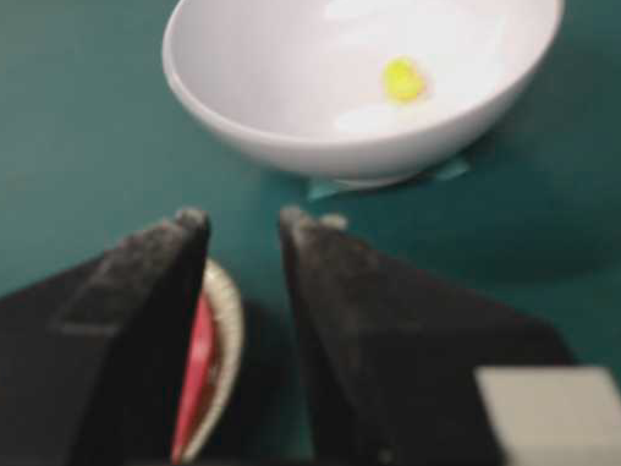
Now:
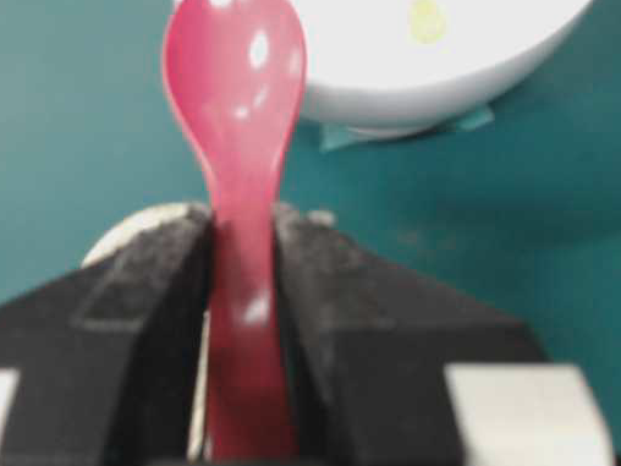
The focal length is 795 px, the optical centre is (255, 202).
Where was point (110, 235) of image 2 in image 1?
hidden
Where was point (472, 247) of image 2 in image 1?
hidden
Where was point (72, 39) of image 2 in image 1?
[86, 105]
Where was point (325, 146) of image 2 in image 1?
[312, 195]
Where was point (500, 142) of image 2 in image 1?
[474, 190]
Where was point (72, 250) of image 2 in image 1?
hidden
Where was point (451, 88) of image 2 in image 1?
[413, 141]
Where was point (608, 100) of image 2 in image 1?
[575, 149]
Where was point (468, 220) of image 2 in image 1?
[443, 263]
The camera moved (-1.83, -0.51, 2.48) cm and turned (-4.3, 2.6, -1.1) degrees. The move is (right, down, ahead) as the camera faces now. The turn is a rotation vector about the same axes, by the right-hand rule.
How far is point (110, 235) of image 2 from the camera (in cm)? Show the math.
Match in image 1: hidden, so can't triangulate
Depth ≈ 26.7 cm
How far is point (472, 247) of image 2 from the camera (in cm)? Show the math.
Match in image 1: hidden, so can't triangulate
Depth ≈ 27.7 cm
